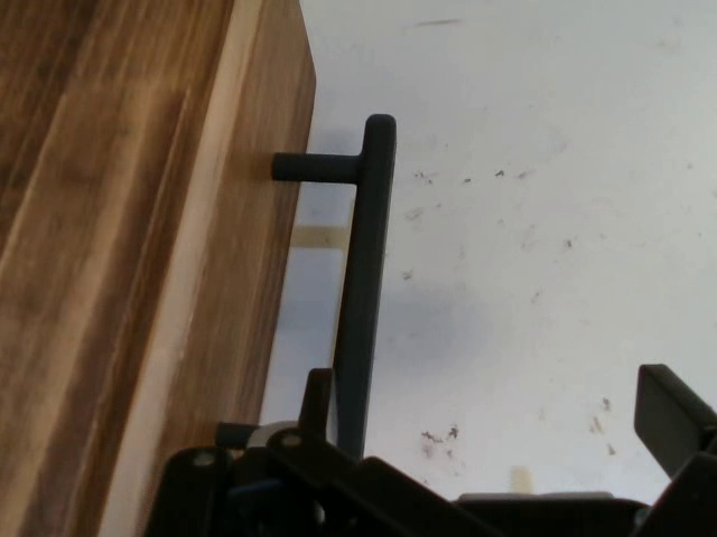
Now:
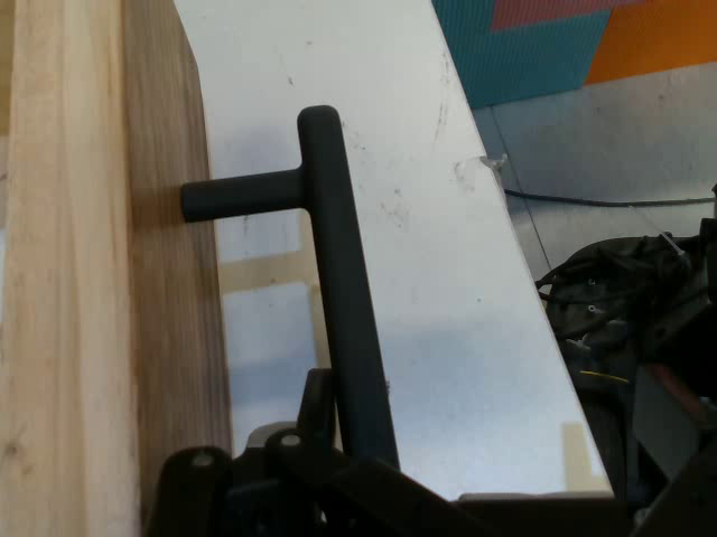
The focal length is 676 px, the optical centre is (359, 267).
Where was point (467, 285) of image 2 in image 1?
out of view
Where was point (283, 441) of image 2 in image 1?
on the gripper
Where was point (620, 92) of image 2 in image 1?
out of view
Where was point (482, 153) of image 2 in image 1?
out of view
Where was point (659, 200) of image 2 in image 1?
out of view
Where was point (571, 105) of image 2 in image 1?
out of view
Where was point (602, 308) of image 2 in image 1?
out of view
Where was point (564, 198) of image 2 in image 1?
out of view
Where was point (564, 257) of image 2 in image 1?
out of view
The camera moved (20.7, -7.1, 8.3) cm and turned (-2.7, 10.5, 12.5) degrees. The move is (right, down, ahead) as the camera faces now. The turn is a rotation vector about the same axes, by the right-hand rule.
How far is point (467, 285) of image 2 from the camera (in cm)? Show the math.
Same point in image 1: out of view, so can't triangulate
Estimated depth ≈ 27.4 cm
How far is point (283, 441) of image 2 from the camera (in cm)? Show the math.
Same point in image 1: it moves with the camera, so can't triangulate
Estimated depth ≈ 12.8 cm
